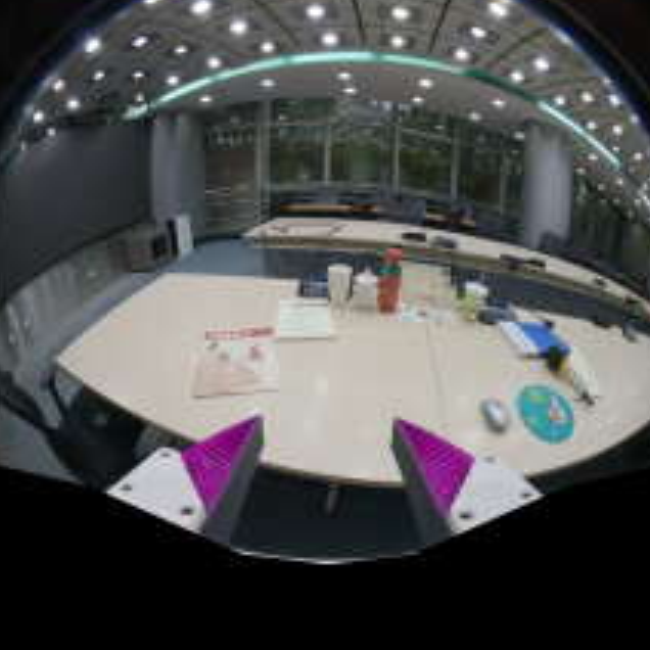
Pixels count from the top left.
Input: Estimate the distance between the camera and the point at x=332, y=485. (Unit: meters) A rough figure will do.
Output: ~1.0 m
Input: Estimate the distance between the camera and the small grey mouse located at x=498, y=415. (Unit: meters) A rough figure will do.
Output: ~0.5 m
Input: Estimate the distance between the camera and the round blue disc located at x=547, y=412. (Unit: meters) A rough figure will do.
Output: ~0.5 m
Input: Estimate the distance between the camera and the point at x=531, y=210. (Unit: meters) A rough figure will do.
Output: ~3.0 m
Input: Estimate the distance between the camera and the pale worktop located at x=354, y=393. (Unit: meters) A rough figure will do.
Output: ~0.6 m
